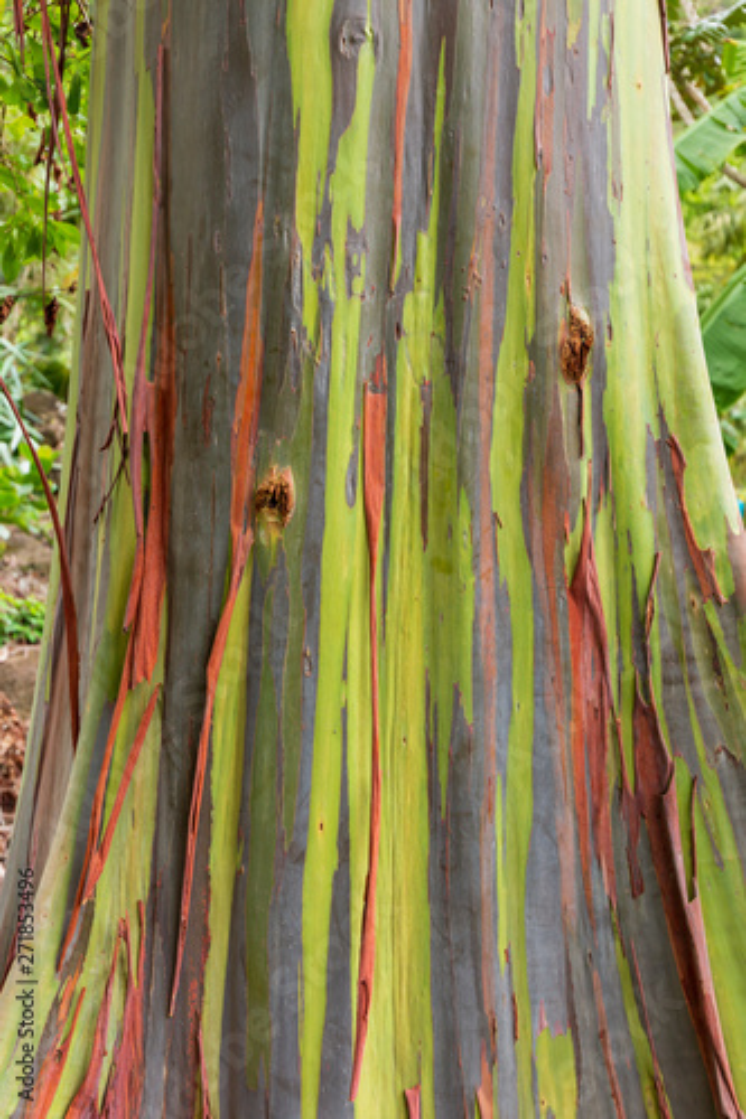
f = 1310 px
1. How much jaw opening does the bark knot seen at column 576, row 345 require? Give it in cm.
2.7cm.
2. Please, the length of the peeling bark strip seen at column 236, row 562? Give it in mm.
673mm.
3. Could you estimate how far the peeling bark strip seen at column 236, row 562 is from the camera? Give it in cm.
107.4cm.
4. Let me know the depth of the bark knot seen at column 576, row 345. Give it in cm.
111.6cm.
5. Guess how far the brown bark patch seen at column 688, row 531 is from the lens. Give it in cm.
114.1cm.
